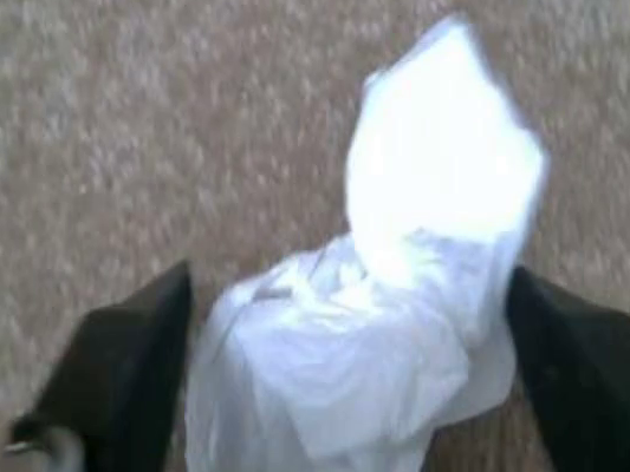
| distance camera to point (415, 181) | 0.122 m |
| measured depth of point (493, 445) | 0.150 m |
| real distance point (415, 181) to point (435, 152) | 0.007 m |
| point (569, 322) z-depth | 0.097 m |
